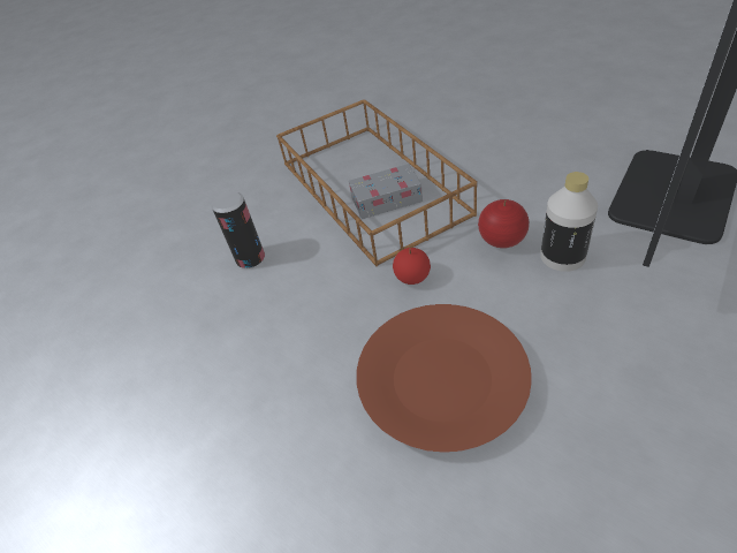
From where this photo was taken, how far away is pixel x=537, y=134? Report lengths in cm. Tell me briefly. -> 108.8 centimetres, roughly.
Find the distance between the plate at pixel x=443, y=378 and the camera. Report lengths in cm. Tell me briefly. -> It's roughly 71.0 centimetres from the lens.
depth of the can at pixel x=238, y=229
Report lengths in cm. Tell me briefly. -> Depth: 85.4 centimetres.
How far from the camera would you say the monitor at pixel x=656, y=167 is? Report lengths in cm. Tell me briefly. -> The camera is 94.8 centimetres from the monitor at pixel x=656, y=167.
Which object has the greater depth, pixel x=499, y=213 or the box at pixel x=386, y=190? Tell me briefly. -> The more distant is the box at pixel x=386, y=190.
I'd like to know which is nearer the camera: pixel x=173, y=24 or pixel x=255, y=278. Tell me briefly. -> Pixel x=255, y=278 is closer.
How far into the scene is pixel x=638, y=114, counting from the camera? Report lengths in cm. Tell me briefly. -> About 108.9 centimetres from the camera.
